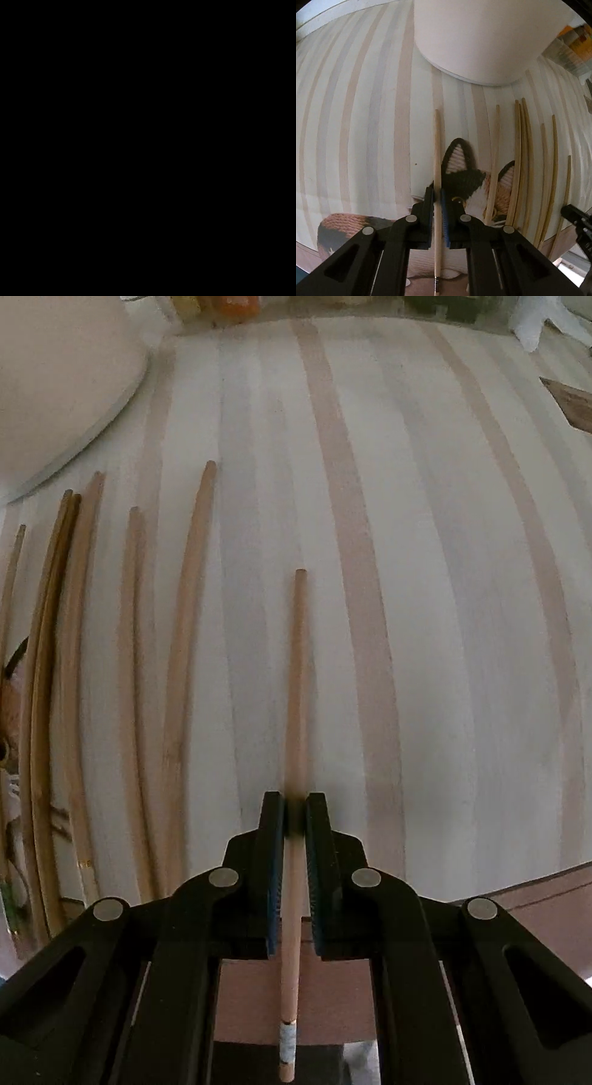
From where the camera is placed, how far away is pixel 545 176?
136 mm

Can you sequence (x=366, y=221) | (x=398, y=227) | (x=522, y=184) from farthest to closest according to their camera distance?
(x=522, y=184) → (x=366, y=221) → (x=398, y=227)

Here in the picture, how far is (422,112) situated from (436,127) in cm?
2.0

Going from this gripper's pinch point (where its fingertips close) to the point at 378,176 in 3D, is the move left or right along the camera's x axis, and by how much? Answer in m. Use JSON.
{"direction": "left", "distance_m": 0.052}

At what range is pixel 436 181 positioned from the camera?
11.9 centimetres

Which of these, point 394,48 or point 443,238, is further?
point 394,48

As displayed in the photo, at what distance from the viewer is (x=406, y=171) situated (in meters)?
0.12

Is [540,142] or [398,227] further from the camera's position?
[540,142]

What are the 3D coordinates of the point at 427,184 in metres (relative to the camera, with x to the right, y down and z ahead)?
(-0.015, 0.032, 0.120)

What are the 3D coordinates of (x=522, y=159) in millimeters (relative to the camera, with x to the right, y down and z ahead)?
(86, 12, 135)

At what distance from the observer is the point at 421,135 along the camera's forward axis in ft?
0.41

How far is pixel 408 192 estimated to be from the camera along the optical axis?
0.12m

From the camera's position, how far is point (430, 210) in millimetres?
85

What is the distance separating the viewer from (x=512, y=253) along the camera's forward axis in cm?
4.4

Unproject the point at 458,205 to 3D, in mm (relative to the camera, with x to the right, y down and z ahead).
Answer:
(11, 41, 93)

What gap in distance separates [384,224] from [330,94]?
0.16 m

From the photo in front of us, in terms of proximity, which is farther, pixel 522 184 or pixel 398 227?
pixel 522 184

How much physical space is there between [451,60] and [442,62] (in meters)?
0.01

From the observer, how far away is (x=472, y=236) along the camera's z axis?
5.9 cm

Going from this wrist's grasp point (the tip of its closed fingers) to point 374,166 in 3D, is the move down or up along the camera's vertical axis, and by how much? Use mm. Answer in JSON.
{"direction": "up", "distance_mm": 25}

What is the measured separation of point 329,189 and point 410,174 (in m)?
0.09

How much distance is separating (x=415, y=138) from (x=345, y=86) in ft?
0.35

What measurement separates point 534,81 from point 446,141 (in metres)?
0.16

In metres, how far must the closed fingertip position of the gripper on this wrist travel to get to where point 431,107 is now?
0.08

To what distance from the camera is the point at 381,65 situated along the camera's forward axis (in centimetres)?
12.9

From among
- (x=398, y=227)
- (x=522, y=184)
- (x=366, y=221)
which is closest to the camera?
(x=398, y=227)

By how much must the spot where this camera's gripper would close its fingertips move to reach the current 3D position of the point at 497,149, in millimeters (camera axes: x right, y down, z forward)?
(61, -40, 4)
